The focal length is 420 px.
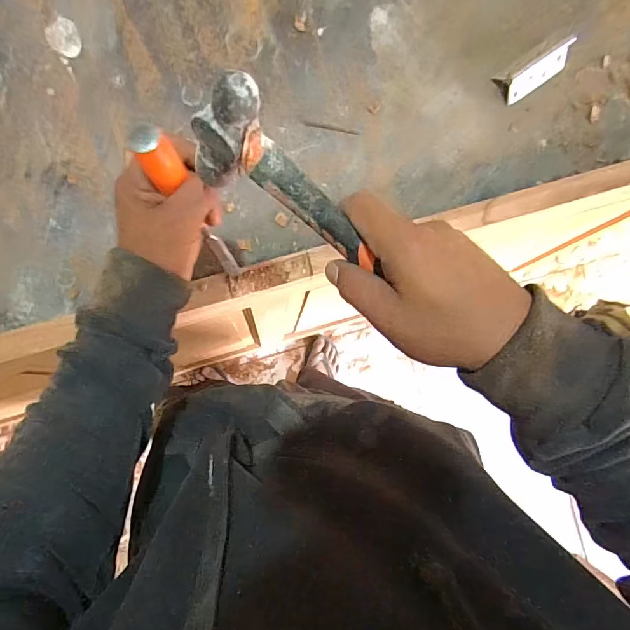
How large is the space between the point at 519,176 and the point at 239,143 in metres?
0.51

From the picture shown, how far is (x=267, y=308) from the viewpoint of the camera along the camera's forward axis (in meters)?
1.31

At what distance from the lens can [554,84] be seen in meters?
0.64

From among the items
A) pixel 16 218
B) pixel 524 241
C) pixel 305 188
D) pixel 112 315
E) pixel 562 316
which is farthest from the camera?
pixel 524 241

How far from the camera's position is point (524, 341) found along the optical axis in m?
0.22

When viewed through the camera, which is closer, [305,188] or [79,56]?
[305,188]

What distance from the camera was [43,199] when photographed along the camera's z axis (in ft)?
1.74

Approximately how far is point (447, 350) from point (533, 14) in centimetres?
63.8

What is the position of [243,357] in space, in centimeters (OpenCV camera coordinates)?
(-22.8, 13.9, 133.9)

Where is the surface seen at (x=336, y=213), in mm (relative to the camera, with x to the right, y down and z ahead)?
(12, -58, 254)

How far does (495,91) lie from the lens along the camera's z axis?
61.5 cm

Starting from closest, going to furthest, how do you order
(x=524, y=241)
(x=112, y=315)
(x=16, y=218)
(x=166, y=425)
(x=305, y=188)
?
(x=305, y=188), (x=112, y=315), (x=166, y=425), (x=16, y=218), (x=524, y=241)

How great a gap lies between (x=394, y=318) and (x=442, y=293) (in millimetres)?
29

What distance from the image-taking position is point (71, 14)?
1.787ft

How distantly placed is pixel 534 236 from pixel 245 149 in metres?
1.35

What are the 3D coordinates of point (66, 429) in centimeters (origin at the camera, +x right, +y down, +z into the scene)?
(-17.4, 8.0, 28.7)

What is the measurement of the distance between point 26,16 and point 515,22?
63.7 cm

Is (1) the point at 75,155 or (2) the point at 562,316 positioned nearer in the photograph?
(2) the point at 562,316

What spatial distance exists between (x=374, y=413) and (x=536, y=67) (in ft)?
1.79

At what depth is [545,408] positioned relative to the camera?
0.726 ft

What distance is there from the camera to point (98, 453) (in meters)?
0.29

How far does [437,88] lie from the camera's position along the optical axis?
0.61 meters

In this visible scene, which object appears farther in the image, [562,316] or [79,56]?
[79,56]
